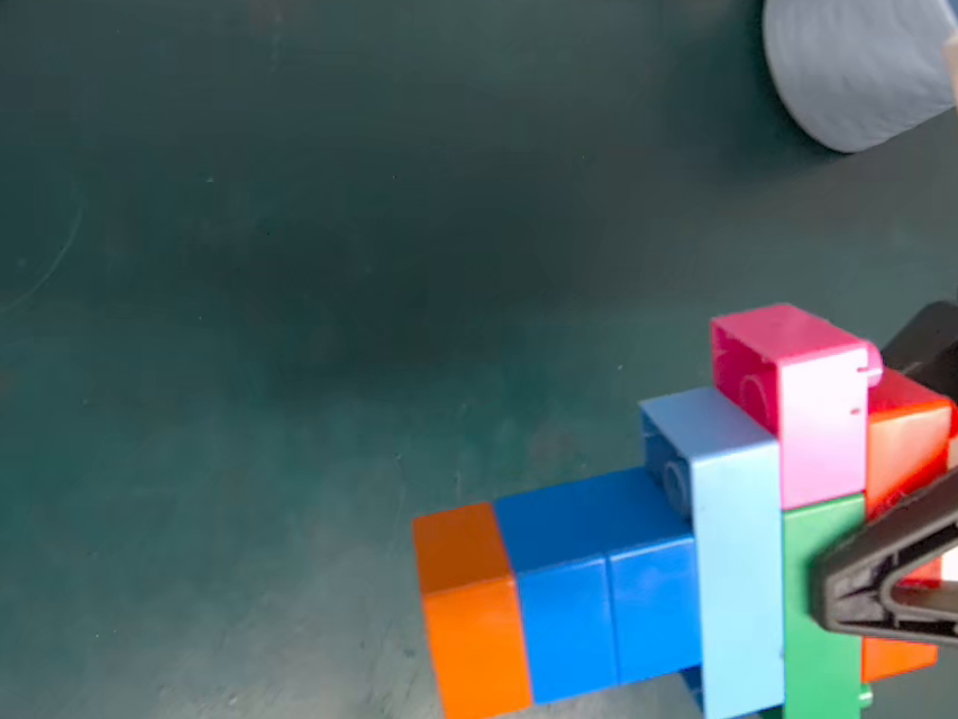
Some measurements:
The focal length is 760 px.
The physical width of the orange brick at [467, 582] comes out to 2.0 centimetres.
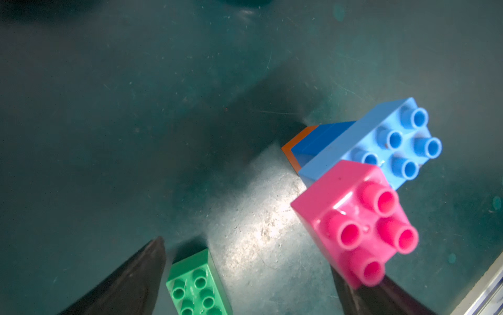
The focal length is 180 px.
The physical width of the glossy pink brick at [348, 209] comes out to 3.1 centimetres.
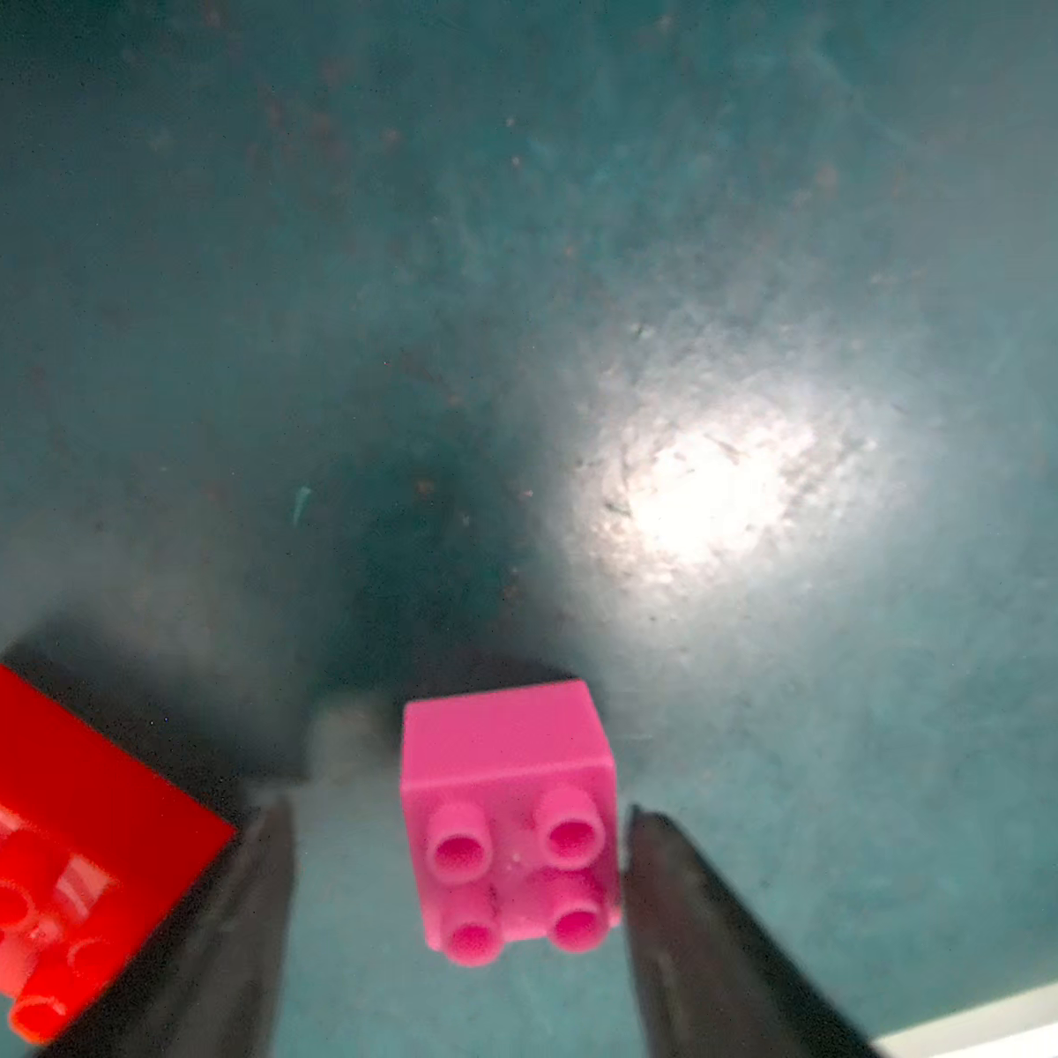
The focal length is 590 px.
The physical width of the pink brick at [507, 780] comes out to 2.8 centimetres.
